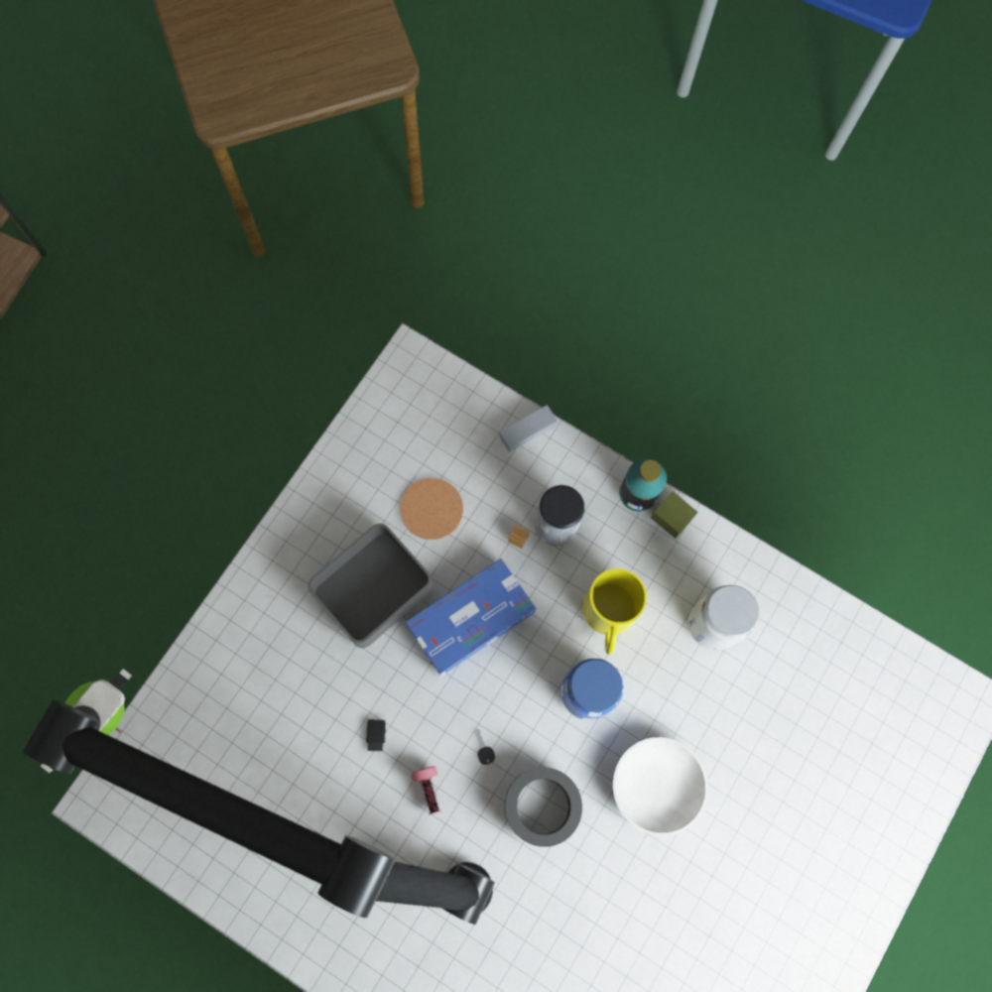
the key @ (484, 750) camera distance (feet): 5.3
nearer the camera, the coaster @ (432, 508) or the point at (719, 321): coaster @ (432, 508)
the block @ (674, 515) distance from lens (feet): 5.5
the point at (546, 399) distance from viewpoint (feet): 8.0
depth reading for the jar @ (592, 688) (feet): 5.0
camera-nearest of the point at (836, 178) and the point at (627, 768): point at (627, 768)
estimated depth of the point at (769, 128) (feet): 8.6
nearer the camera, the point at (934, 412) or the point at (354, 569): point at (354, 569)
